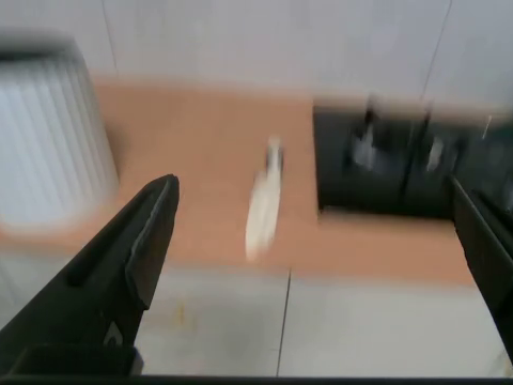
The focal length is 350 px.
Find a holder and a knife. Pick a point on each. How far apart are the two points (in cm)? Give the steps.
Holder: pixel (32, 127), depth ≈ 36.3 cm
Knife: pixel (264, 203), depth ≈ 49.3 cm
Difference in the image plane ≈ 25.2 cm
Depth difference = 49.3 - 36.3 = 13.0 cm
Total distance = sqrt(difference in the image plane^2 + depth difference^2) = sqrt(25.2^2 + 13.0^2) = 28.4 cm
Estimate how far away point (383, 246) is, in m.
0.461
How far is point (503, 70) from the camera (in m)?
0.839
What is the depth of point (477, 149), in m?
0.701
